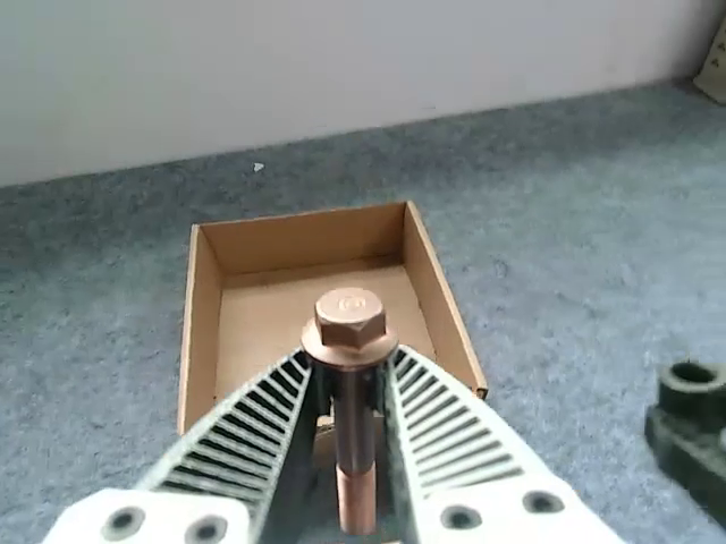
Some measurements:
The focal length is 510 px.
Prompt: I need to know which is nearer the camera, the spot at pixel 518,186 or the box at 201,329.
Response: box at 201,329

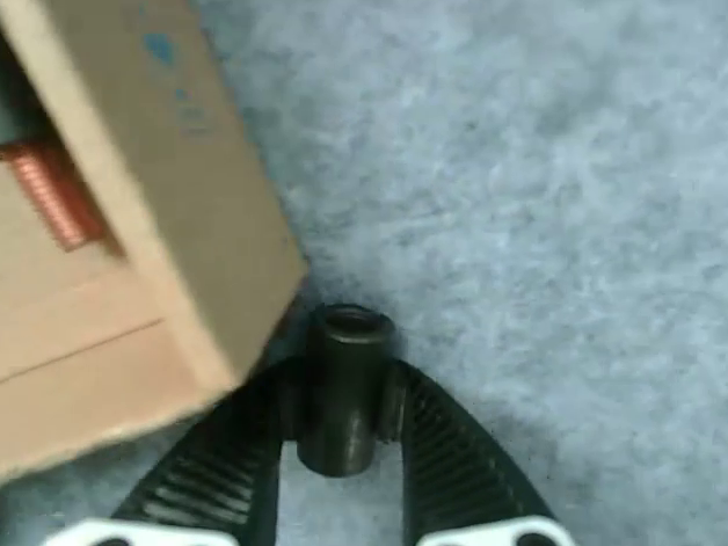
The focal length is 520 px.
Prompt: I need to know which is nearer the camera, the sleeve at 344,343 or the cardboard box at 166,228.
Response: cardboard box

